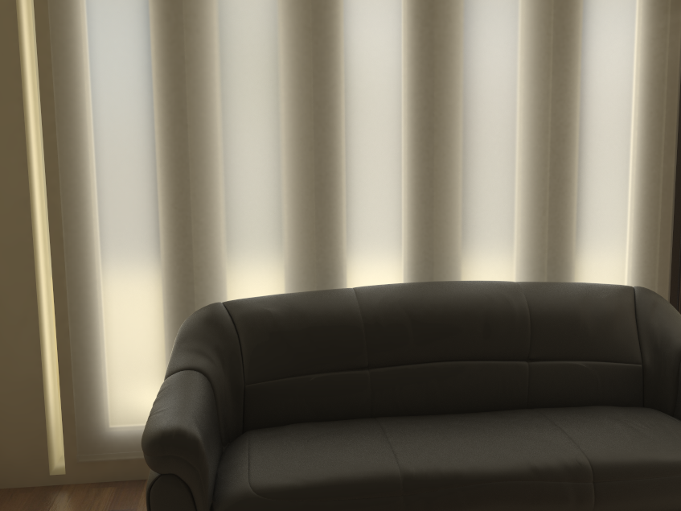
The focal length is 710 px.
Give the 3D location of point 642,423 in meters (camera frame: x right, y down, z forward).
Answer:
(1.14, 0.64, 2.73)

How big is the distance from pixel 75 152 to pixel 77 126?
110 millimetres

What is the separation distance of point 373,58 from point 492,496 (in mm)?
1873

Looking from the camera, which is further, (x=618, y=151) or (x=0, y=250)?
(x=618, y=151)

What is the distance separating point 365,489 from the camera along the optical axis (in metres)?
2.33

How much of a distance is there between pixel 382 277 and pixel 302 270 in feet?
1.21

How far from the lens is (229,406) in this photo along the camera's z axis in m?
2.83

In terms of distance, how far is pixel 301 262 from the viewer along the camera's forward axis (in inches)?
128

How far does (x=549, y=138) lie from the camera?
10.8 ft

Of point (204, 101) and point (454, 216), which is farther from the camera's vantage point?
point (454, 216)

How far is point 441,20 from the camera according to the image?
10.4 feet

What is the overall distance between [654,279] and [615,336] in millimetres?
596

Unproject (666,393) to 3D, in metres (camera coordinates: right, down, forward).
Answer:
(1.37, 0.58, 3.02)

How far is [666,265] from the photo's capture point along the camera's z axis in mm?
3469

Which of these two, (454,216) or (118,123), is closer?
(118,123)

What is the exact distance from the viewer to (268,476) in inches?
93.2

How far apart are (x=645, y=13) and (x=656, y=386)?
168 centimetres

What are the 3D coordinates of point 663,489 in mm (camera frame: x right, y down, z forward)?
(1097, 794, 2450)

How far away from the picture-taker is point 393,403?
115 inches

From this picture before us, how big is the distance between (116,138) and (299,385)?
1313 millimetres

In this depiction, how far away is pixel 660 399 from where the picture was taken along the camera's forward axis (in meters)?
3.05
